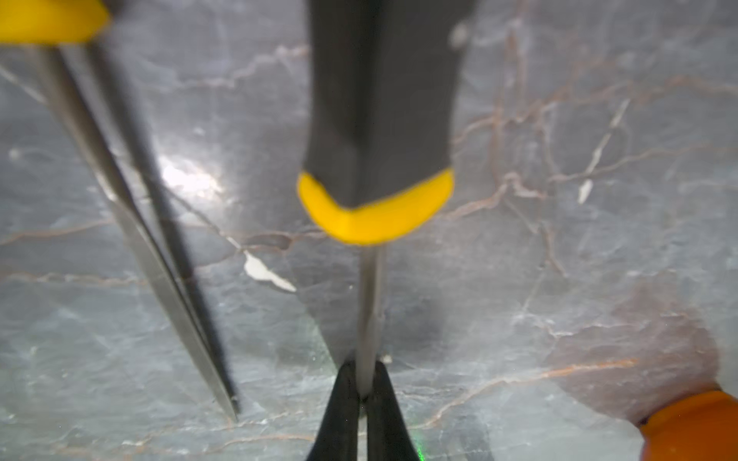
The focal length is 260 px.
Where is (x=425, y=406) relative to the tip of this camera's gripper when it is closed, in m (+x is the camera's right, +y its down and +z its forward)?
(0.029, 0.026, 0.025)

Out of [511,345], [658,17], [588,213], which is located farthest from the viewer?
[511,345]

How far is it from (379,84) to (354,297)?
0.171 ft

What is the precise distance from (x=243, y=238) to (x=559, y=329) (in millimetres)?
118

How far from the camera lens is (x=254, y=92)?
45mm

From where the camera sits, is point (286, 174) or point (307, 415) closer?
point (286, 174)

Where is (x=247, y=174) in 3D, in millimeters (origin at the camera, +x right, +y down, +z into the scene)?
(-23, -11, 53)

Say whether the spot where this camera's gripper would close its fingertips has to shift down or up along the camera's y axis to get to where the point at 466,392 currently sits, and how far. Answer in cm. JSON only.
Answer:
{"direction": "down", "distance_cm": 1.9}

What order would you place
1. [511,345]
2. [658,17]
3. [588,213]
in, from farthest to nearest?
[511,345] → [588,213] → [658,17]

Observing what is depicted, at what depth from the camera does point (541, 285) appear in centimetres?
8.5

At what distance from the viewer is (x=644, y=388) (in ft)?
0.475

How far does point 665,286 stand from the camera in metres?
0.095

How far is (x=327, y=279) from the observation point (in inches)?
2.79

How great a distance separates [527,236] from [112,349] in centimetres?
12.2

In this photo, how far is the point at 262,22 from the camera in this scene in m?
0.041

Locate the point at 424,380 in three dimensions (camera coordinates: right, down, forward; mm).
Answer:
(26, 59, 107)

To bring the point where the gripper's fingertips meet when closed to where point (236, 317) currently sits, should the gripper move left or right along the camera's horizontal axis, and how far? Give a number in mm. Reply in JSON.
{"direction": "left", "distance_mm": 37}

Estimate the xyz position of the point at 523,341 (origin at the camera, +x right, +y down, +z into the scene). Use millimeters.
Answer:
(64, 41, 102)

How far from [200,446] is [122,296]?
8.6 centimetres

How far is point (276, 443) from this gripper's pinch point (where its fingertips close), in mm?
64

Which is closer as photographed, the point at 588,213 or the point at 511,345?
the point at 588,213

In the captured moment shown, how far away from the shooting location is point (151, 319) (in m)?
0.070

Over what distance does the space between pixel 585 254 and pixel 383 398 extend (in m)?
0.074

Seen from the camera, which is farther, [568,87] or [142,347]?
[142,347]

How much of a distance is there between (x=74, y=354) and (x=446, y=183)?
11.1 cm

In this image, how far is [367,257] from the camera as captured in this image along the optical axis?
0.068 metres

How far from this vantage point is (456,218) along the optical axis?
0.066 meters
